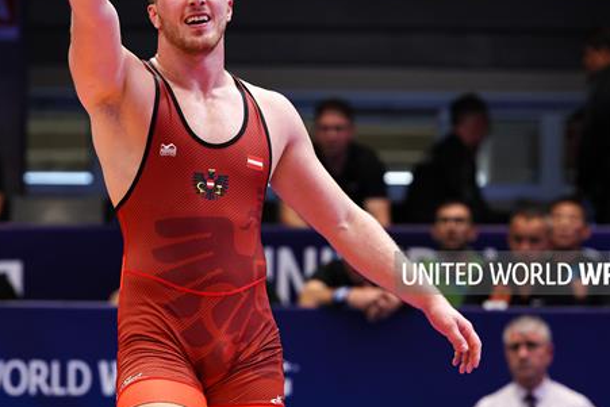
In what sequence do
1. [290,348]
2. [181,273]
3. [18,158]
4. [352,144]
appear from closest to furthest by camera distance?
[181,273] < [290,348] < [352,144] < [18,158]

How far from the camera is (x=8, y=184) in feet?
83.2

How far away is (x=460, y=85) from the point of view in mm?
27994

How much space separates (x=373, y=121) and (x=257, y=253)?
18278mm

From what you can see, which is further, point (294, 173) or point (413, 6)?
point (413, 6)

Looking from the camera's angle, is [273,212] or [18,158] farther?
[18,158]

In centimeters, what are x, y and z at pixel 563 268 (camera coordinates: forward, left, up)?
(1751, -136, -34)

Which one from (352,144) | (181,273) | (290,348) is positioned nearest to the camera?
(181,273)

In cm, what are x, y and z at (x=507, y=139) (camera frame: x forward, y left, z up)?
(2834, -173, 54)

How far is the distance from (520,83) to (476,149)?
21.9 feet

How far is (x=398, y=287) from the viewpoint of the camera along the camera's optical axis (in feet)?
32.3

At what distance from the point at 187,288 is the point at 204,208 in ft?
0.77

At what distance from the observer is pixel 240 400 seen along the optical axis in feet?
30.8

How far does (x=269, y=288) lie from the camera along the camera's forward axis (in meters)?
18.1

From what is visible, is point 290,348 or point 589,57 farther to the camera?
point 589,57

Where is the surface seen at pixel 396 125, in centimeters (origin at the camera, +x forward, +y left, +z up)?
(2813, -78, 66)

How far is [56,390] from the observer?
16.5 metres

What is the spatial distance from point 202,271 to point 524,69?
737 inches

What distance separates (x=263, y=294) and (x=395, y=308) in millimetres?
6784

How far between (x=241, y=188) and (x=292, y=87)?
18.2m

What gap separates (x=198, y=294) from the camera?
9462 millimetres

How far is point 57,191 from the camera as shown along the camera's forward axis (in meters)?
27.4

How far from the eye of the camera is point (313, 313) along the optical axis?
54.4 ft
